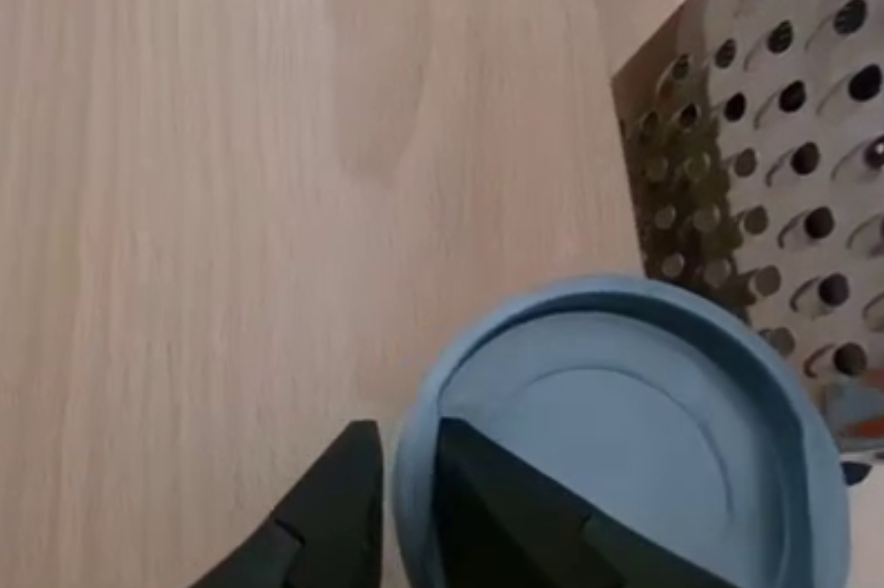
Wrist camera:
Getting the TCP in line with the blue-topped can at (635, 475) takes 3 centimeters to the right and 0 centimeters down.
